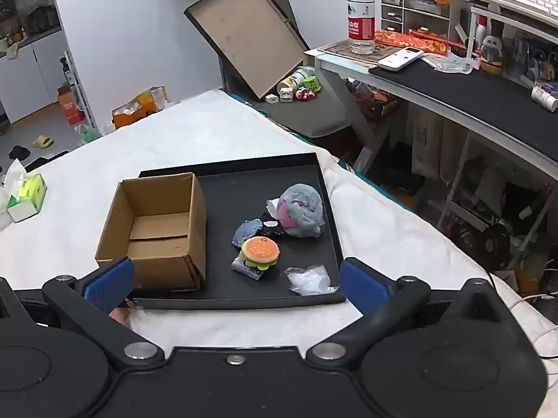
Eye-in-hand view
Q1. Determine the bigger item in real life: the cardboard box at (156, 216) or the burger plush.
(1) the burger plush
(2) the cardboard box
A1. (2)

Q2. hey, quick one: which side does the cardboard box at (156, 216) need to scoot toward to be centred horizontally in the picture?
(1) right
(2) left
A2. (1)

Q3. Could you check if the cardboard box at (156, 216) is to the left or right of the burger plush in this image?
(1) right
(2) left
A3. (2)

